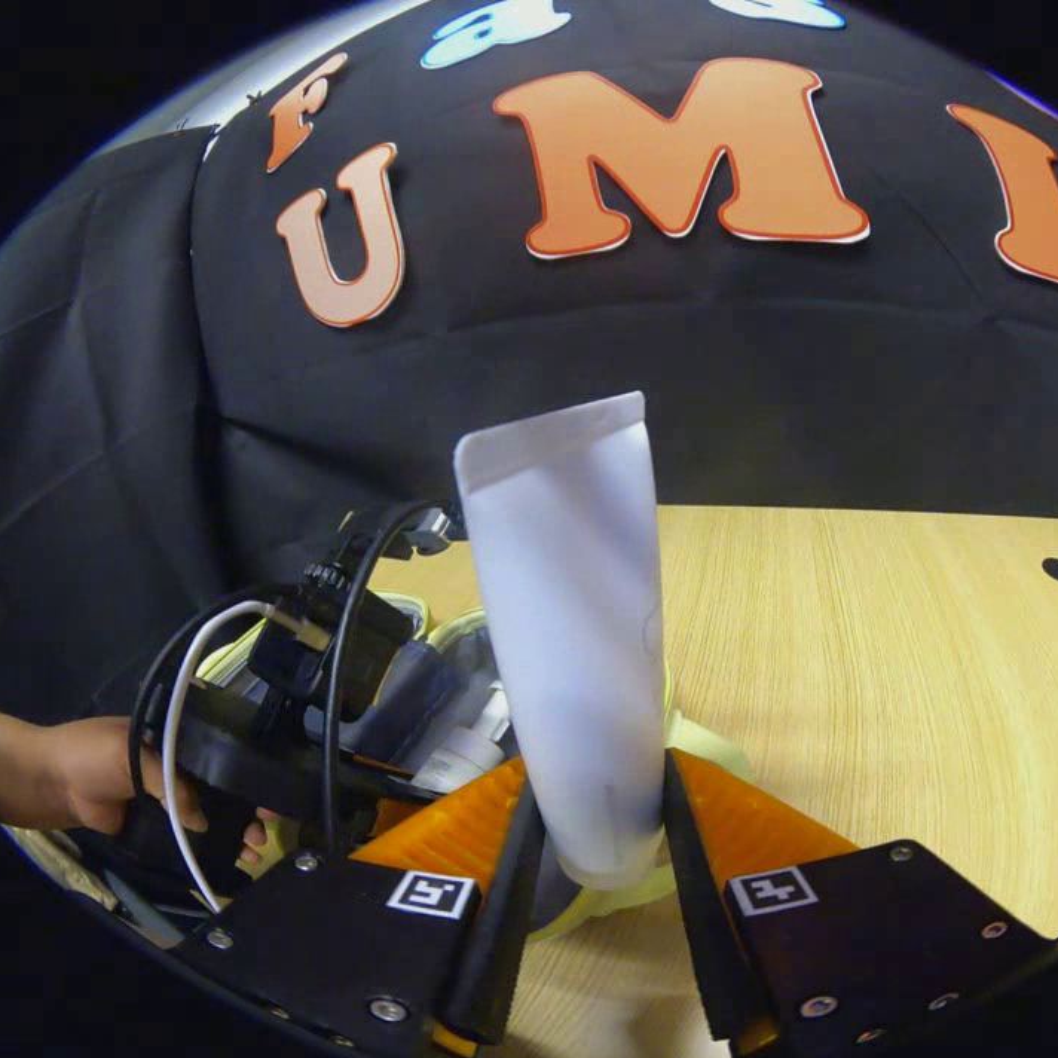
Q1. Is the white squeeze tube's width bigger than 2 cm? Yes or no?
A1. Yes.

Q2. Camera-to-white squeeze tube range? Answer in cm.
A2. 7.7 cm.

